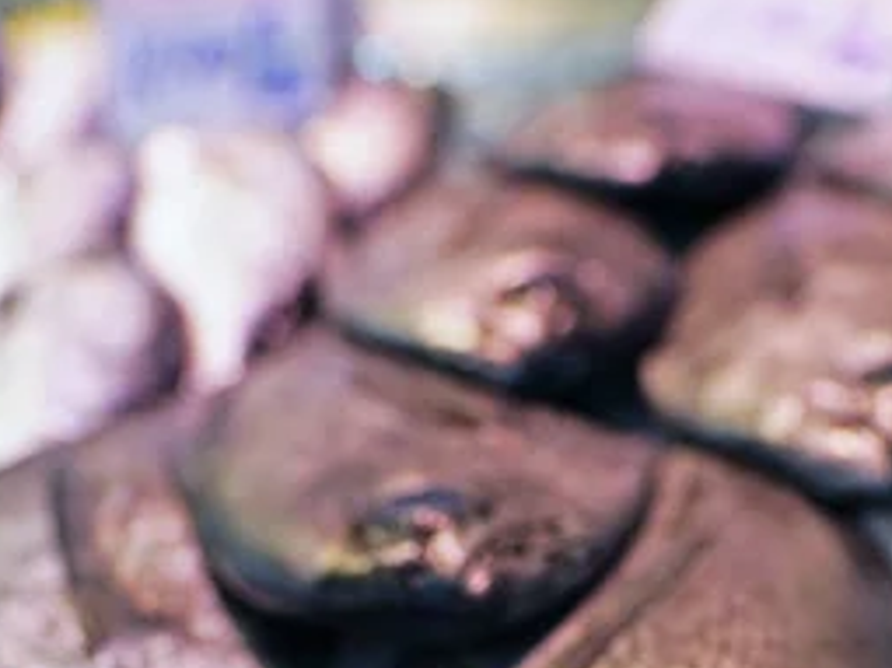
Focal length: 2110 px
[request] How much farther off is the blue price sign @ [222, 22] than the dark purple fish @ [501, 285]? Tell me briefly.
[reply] 9.0 inches behind.
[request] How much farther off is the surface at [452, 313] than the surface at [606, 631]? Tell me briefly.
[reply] 3.7 inches behind.
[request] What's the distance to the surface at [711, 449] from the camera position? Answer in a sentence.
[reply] It's 26.6 inches away.
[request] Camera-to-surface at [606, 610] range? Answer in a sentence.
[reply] I'd estimate 23.8 inches.
